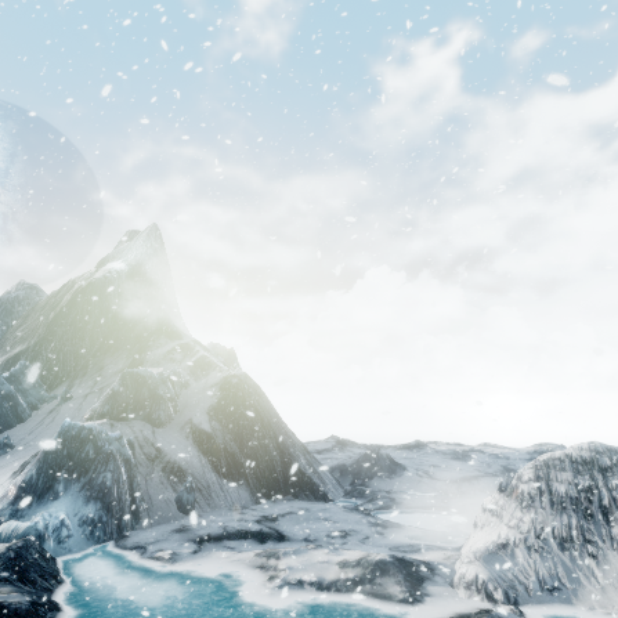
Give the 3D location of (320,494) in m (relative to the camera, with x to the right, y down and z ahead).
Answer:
(0.81, 14.90, 34.40)

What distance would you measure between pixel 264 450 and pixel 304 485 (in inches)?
168

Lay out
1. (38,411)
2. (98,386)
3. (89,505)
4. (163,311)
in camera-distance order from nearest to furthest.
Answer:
(89,505) → (38,411) → (98,386) → (163,311)

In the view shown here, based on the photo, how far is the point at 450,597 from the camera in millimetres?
14858

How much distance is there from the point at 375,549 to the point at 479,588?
6.40 meters

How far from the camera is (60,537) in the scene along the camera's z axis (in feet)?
65.0

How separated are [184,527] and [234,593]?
849 cm

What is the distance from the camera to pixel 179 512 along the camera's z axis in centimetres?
2614

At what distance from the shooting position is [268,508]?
29.3 metres

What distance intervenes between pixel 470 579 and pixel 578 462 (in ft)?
24.9

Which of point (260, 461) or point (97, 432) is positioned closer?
point (97, 432)

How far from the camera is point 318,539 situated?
856 inches

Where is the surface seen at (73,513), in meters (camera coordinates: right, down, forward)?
(-12.16, 10.64, 21.79)

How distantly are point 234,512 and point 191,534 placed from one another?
17.9ft

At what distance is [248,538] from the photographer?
2119 centimetres

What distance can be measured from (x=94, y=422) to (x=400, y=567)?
76.2ft

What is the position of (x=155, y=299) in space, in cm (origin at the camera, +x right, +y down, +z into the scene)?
(-1867, -91, 5304)

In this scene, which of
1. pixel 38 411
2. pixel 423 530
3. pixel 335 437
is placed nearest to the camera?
pixel 423 530

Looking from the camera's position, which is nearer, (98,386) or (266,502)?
(266,502)

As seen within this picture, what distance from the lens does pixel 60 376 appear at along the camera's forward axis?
42622 millimetres

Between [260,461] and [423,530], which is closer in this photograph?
[423,530]

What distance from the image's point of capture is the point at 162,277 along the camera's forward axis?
5989cm

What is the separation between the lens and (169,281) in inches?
2431
